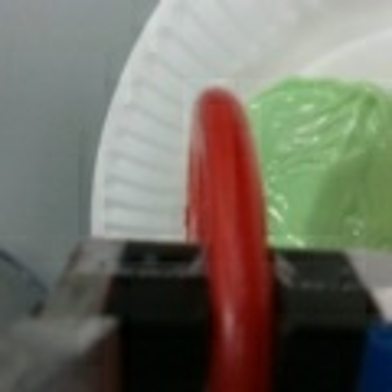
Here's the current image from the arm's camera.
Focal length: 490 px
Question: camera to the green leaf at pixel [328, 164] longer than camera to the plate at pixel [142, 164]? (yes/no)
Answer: No

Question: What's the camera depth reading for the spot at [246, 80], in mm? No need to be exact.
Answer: About 155 mm

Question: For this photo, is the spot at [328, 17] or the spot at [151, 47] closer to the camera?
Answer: The spot at [328, 17]

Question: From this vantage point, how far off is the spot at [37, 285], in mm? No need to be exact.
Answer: About 233 mm

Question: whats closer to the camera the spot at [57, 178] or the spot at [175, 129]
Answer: The spot at [175, 129]

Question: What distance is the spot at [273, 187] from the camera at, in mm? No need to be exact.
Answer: About 141 mm

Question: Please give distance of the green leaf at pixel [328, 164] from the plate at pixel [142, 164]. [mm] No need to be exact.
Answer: About 70 mm

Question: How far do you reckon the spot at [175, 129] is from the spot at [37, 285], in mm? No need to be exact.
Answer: About 115 mm

